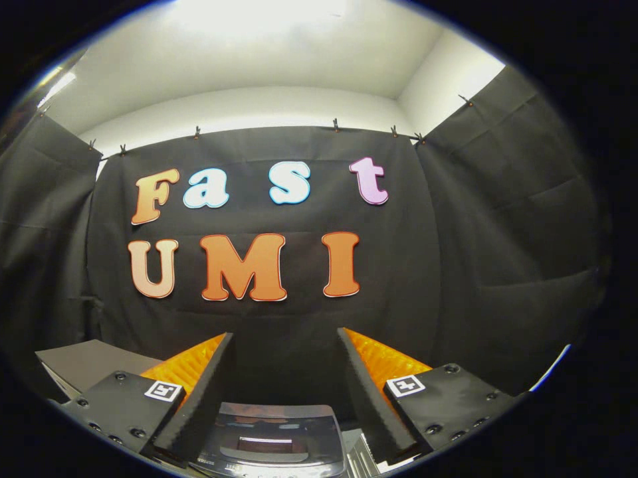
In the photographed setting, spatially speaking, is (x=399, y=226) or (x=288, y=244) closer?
(x=288, y=244)

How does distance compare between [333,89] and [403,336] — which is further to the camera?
[333,89]

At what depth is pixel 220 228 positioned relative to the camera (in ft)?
2.839

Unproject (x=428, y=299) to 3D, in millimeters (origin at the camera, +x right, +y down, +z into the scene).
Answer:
(567, 340, 933)

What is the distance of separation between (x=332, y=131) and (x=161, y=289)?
132.4 centimetres

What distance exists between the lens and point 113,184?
29.64 inches

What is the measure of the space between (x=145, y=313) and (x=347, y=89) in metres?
2.344

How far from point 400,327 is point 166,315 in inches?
43.84

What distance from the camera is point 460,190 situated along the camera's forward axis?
3.004 ft

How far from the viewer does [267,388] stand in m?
0.745

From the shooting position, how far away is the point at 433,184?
3.528 ft

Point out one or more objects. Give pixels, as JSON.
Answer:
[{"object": "glossy washing machine lid", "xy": [268, 435]}]

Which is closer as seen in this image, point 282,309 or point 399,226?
point 282,309

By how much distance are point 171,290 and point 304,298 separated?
0.608 m

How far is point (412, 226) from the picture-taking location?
3.311 ft

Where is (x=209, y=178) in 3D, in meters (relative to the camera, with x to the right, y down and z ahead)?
(-0.526, -0.351, 0.915)

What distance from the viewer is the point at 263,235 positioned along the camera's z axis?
88.0 cm

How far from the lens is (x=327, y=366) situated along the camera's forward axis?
0.813m
